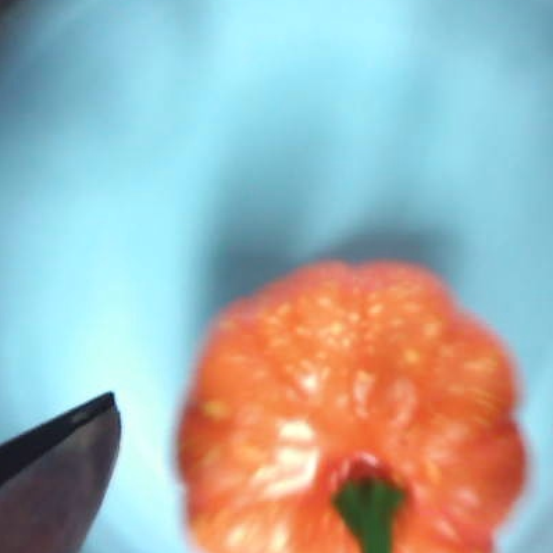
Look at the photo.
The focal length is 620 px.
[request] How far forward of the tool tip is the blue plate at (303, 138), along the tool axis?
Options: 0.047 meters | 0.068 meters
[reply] 0.068 meters
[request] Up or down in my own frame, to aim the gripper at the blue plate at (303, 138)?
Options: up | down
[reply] up
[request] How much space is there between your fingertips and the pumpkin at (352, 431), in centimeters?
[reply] 0.7 centimeters.
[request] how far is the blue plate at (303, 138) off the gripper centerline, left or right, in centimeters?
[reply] 1.1 centimeters to the left.
